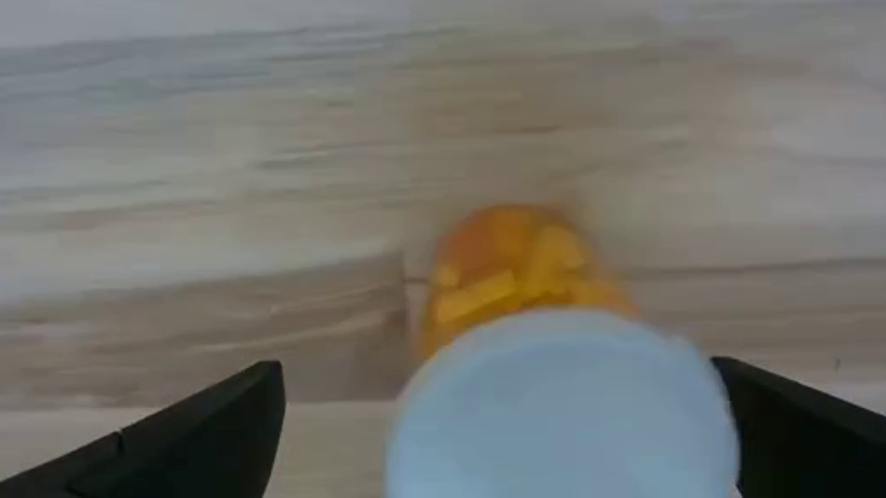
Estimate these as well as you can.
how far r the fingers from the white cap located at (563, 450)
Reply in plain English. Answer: Straight-line range from the fingertips to the white cap located at (563, 450): 4.0 centimetres.
